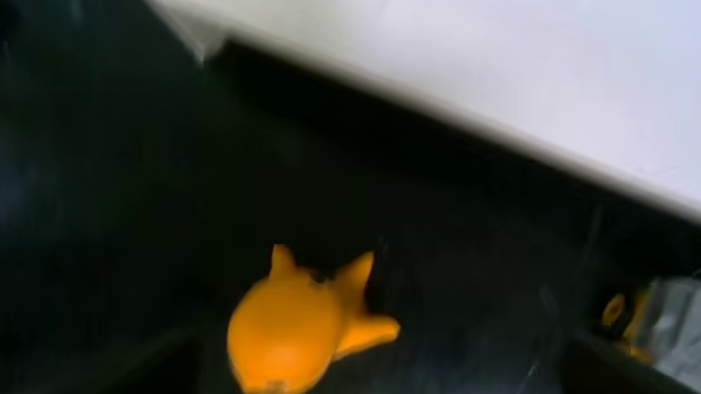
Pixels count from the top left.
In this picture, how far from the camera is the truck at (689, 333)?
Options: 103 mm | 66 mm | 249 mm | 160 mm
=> 249 mm
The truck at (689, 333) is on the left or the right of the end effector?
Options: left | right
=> right
